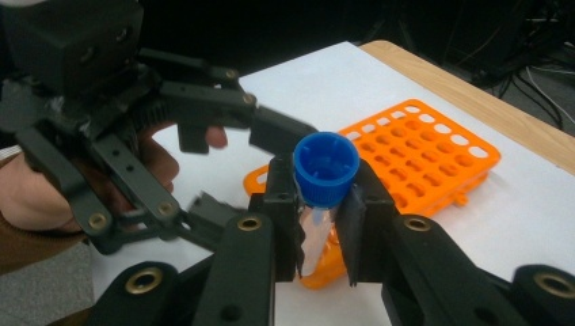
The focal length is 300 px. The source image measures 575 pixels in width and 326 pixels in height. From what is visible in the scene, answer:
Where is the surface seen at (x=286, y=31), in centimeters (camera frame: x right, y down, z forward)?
(0.0, -53.1, 119.8)

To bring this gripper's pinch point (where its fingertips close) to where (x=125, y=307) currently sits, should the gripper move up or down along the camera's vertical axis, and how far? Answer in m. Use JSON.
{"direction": "down", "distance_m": 0.018}

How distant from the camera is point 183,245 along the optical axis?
0.998 feet

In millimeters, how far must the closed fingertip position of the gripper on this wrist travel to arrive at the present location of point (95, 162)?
93

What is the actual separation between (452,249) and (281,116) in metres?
0.115

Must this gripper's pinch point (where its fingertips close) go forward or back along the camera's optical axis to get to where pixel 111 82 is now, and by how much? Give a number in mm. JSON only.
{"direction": "forward", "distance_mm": 34}

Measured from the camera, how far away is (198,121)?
165 mm

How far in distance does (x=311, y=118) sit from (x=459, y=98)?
247 millimetres

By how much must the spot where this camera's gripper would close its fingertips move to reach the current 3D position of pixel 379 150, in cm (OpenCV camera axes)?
(8.8, -2.0, 19.8)

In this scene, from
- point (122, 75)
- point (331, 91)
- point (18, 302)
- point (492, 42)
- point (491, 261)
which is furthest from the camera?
point (492, 42)

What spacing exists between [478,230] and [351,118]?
20.9 centimetres

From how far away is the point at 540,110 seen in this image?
1.376 metres

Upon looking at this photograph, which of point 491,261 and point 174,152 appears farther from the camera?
point 174,152

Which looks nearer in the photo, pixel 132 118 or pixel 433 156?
pixel 132 118

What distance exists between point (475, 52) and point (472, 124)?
1237 millimetres

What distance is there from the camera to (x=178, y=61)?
166mm

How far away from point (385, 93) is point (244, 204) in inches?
11.24

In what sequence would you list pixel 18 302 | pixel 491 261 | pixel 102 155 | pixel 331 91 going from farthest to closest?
pixel 18 302 → pixel 331 91 → pixel 491 261 → pixel 102 155

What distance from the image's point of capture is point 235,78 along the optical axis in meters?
0.180

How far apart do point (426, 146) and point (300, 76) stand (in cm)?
26.7

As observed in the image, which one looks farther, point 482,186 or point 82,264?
point 82,264

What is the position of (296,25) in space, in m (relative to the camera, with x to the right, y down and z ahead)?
(0.039, -0.568, 1.217)

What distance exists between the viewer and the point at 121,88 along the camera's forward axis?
0.146 m

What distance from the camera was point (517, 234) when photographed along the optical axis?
28.8cm

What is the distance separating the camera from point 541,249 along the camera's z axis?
276 mm

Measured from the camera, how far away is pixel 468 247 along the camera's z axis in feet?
0.925

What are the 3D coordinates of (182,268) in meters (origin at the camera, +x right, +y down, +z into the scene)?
(-0.102, 0.103, 0.287)
